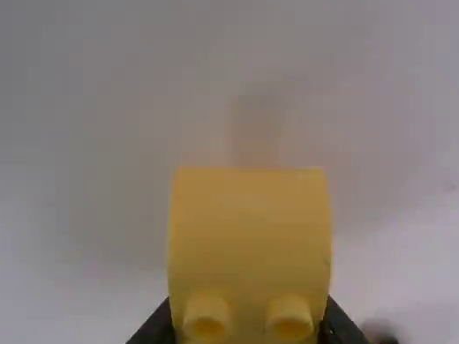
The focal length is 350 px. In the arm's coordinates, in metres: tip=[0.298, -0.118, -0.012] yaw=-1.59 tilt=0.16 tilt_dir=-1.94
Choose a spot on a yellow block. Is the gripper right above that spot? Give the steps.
Yellow block: pixel (249, 241)
Spot straight below the gripper: (247, 308)
Gap right in the image ≈ -0.002 m
Gap up in the image ≈ 0.035 m
Image right, in the arm's axes = (cos(yaw), sin(yaw)) = (cos(-1.59), sin(-1.59)) = (-0.019, -1.000)
Image up, in the arm's axes = (-sin(yaw), cos(yaw)) = (1.000, -0.019)
Move = gap right · image right + gap up · image up = -0.002 · (-0.019, -1.000) + 0.035 · (1.000, -0.019) = (0.035, 0.001) m
New position = tip + move = (0.298, -0.118) + (0.035, 0.001) = (0.333, -0.117) m
Distance to move = √(0.035² + 0.001²) = 0.035 m
Lined up (within 0.02 m)? 0.035 ≥ 0.02, so no
